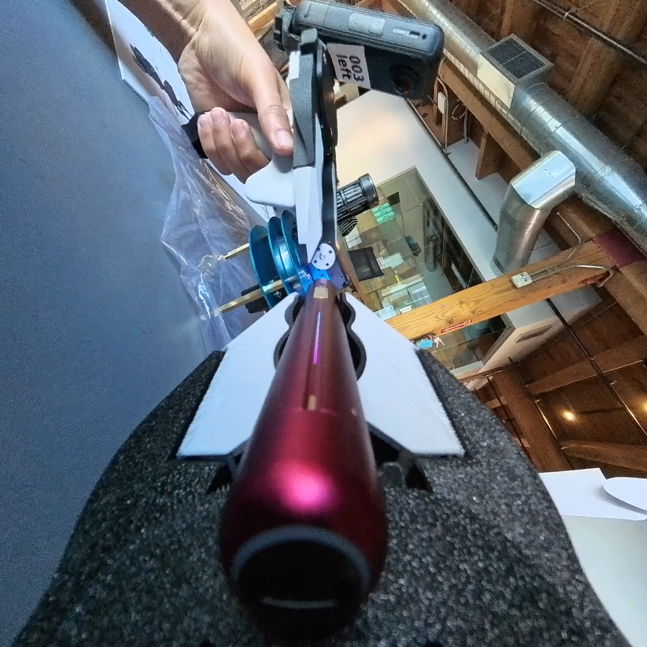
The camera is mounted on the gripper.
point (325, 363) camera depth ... 2.8 inches
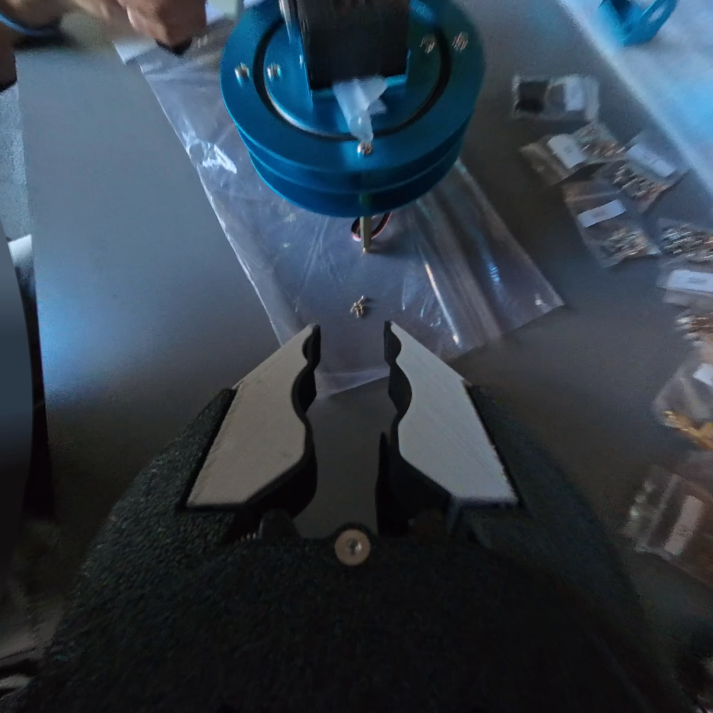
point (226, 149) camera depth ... 8.6 inches
